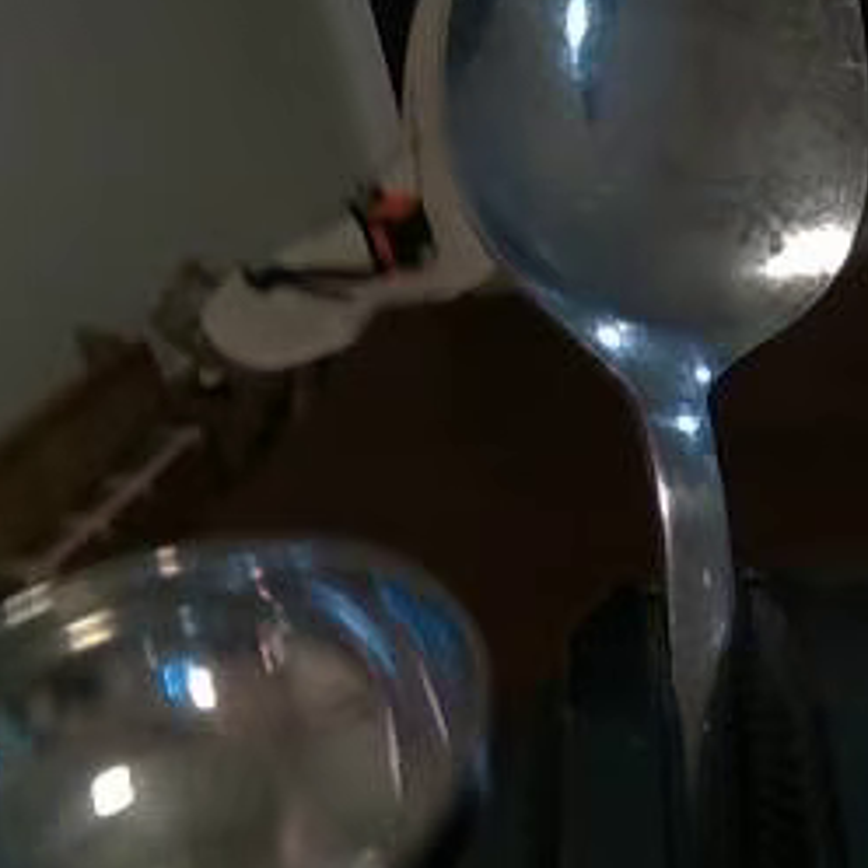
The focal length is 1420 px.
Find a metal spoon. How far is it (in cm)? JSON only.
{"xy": [656, 78], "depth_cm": 12.4}
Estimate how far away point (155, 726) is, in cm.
33.4
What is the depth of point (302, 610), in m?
0.34
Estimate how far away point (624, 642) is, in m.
0.09
